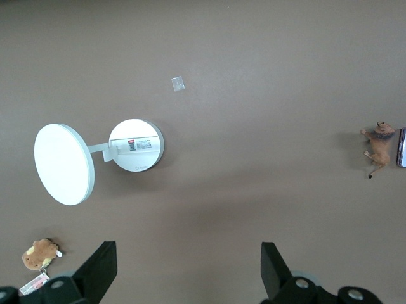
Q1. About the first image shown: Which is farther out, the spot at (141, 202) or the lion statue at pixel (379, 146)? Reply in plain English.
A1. It would be the spot at (141, 202).

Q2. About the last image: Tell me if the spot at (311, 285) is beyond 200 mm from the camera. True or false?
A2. False

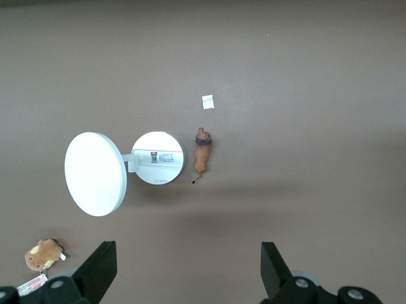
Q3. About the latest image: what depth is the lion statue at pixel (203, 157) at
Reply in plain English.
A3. 514 mm or so.

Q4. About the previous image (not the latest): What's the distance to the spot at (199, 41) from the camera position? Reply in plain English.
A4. The spot at (199, 41) sits about 536 mm away.

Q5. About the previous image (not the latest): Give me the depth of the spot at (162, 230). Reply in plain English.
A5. It's 598 mm away.

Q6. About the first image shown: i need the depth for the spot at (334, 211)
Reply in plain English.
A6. Its depth is about 569 mm.

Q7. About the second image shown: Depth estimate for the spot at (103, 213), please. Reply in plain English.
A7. It's 329 mm away.

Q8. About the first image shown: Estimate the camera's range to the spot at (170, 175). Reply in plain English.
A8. Depth: 579 mm.

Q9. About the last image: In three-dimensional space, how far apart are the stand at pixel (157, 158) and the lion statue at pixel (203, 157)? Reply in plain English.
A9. Somewhere around 106 mm.

